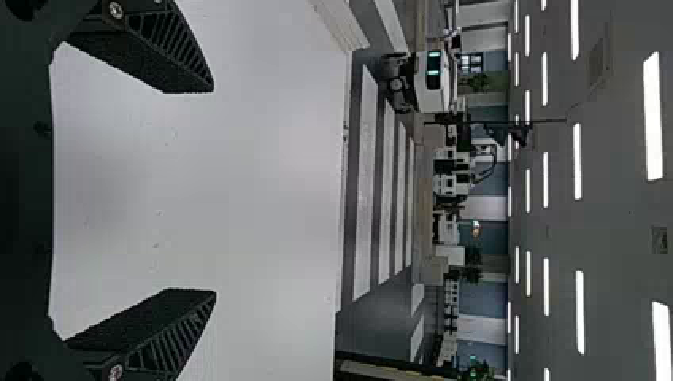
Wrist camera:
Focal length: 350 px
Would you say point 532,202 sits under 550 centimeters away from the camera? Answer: no
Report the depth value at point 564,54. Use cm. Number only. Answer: 638.0
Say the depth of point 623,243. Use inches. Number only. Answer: 156.7
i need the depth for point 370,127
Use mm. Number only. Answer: 3594
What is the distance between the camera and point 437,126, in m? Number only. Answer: 6.736
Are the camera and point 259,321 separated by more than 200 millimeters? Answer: yes
